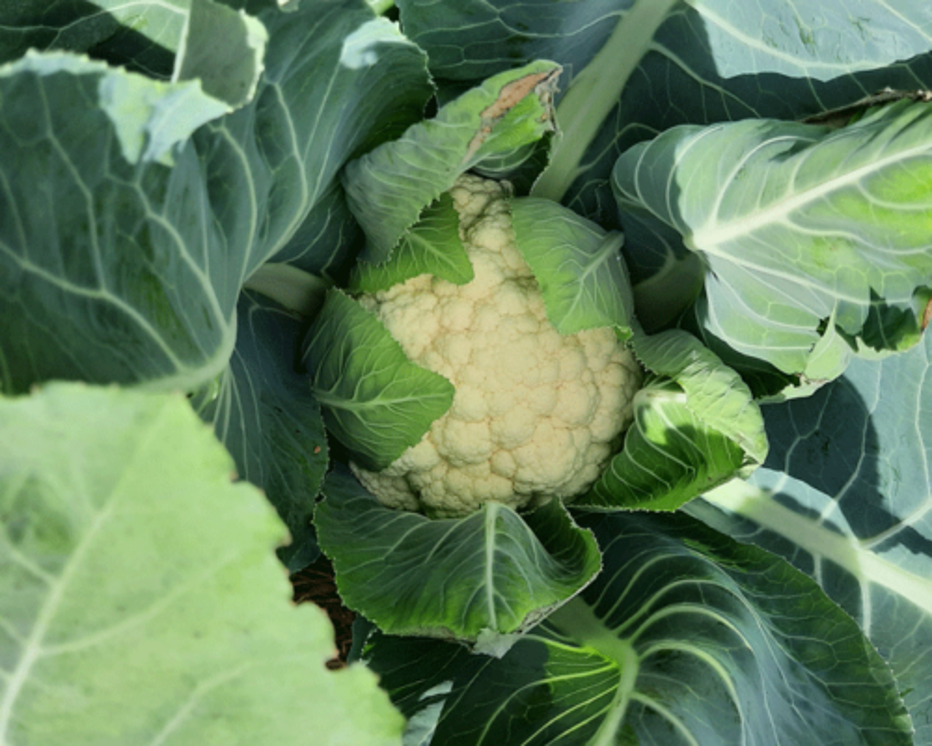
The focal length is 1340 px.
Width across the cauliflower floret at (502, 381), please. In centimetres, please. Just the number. 15.6
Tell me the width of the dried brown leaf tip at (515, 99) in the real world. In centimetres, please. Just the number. 2.3
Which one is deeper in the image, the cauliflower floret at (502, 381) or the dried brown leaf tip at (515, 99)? cauliflower floret
